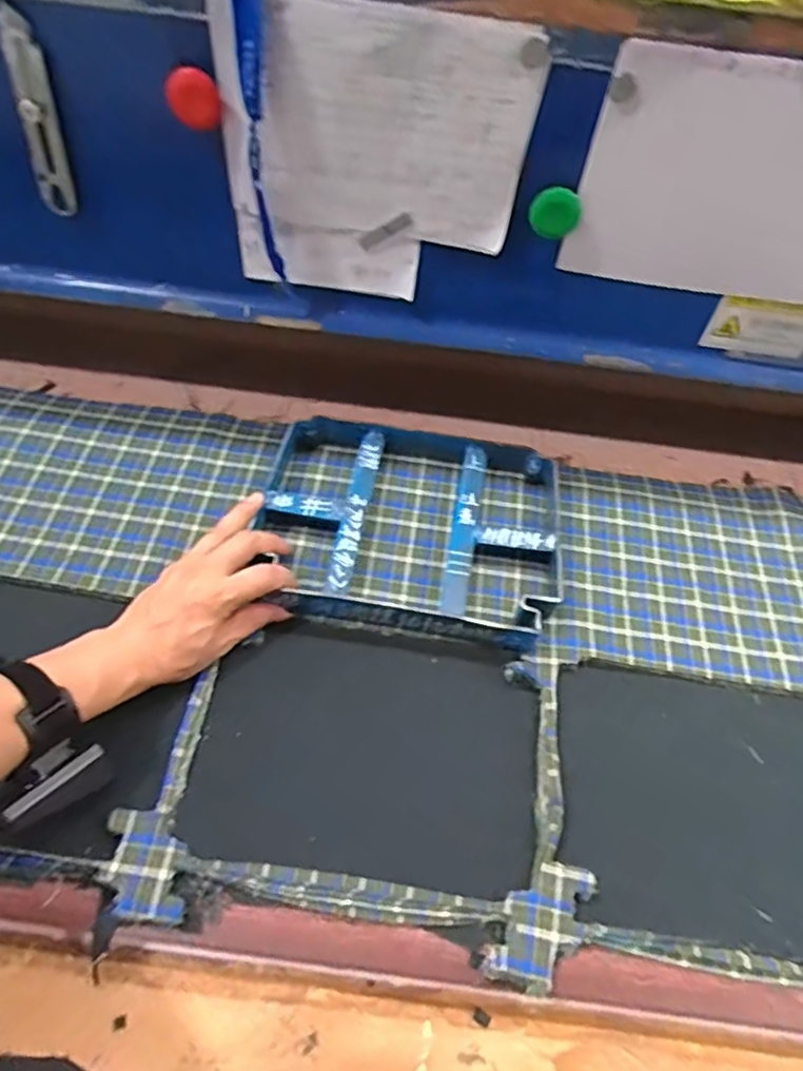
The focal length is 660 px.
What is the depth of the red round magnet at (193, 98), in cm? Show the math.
Edge pixels: (193, 66), (193, 131)
Actual span ≈ 4.7 cm
Apparent span = 131 − 66 = 65 px
Depth = focal length × actual span ÷ apparent span = 660 × 4.7 ÷ 65 = 47.7 cm
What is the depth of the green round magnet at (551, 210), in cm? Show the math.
Edge pixels: (554, 186), (554, 240)
Actual span ≈ 4.3 cm
Apparent span = 240 − 186 = 54 px
Depth = focal length × actual span ÷ apparent span = 660 × 4.3 ÷ 54 = 52.6 cm
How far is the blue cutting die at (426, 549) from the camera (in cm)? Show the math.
Edge pixels: (256, 520), (561, 572)
Actual span ≈ 27.6 cm
Apparent span = √((561 − 256)² + (572 − 520)²) = 309 px
Depth = focal length × actual span ÷ apparent span = 660 × 27.6 ÷ 309 = 59.0 cm
